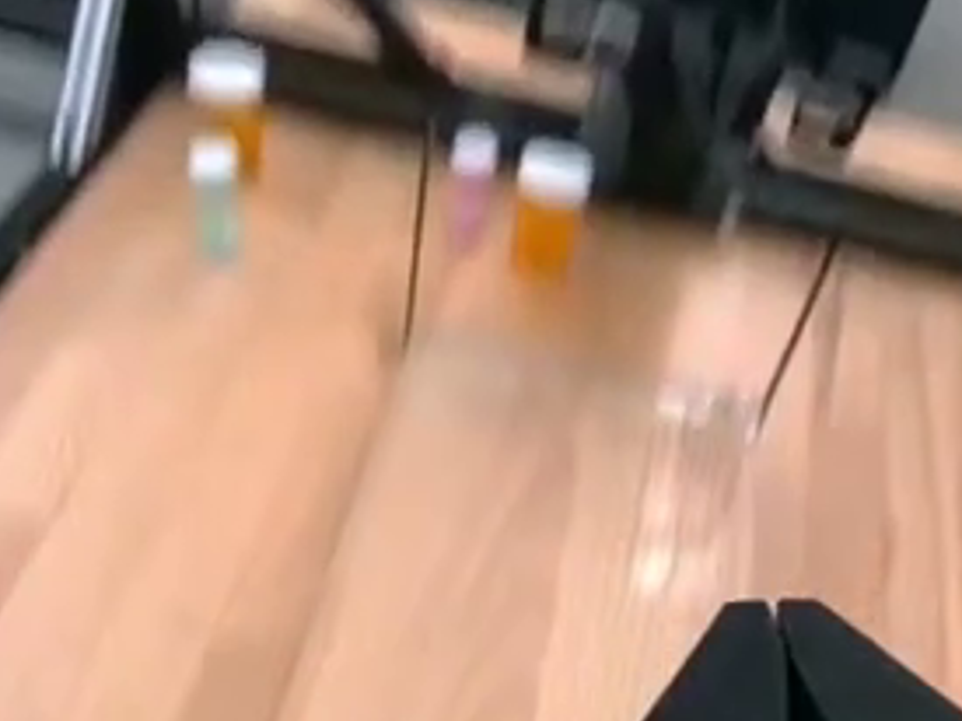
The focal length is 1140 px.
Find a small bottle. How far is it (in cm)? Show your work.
Location: (218, 201)
Endpoints: (211, 137), (218, 259)
Span in the image = √((218 − 211)² + (259 − 137)²) = 122 px
True span ≈ 7.2 cm
Distance = focal length × true span / span in the image = 1140 × 7.2 / 122 = 67.3 cm
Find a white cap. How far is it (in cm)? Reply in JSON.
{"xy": [554, 162], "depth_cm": 70.3}
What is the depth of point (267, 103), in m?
0.796
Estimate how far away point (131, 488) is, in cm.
57.1
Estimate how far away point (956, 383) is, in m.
0.760
